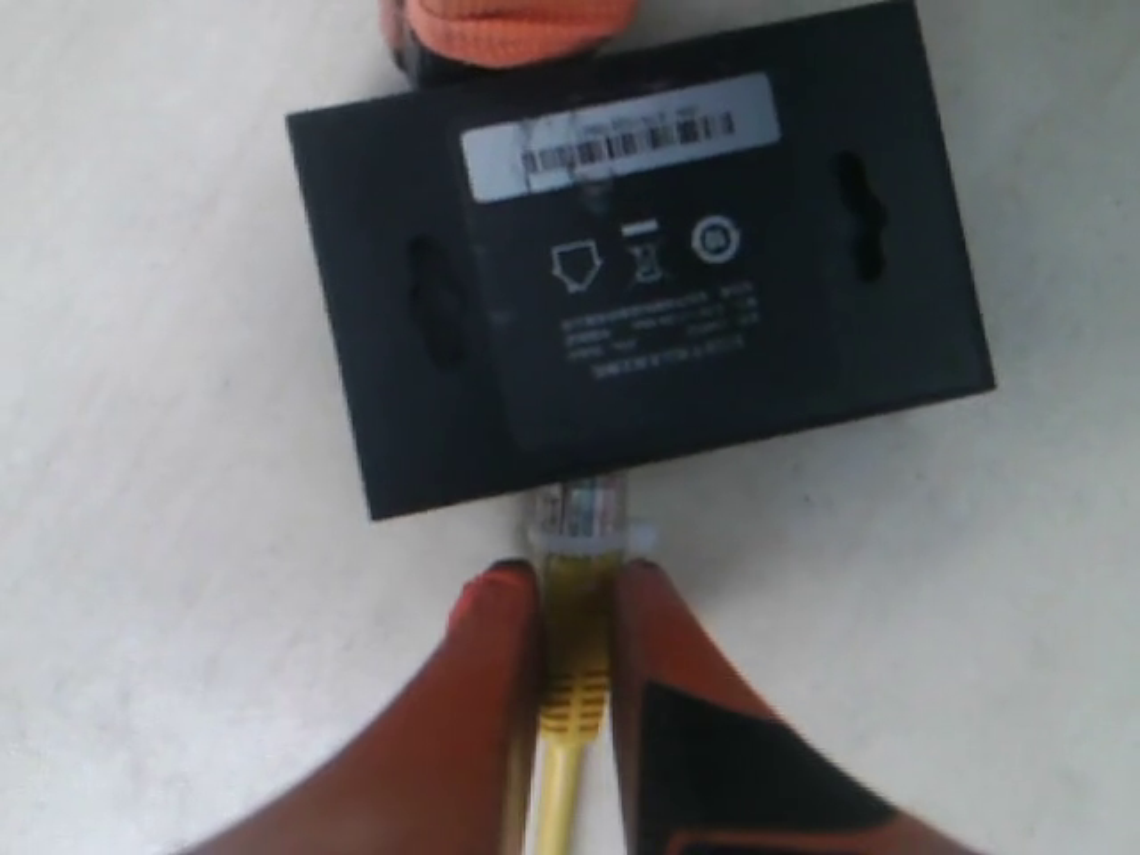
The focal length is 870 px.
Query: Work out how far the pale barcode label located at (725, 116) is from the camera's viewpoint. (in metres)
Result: 0.104
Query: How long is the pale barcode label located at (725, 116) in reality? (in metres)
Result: 0.037
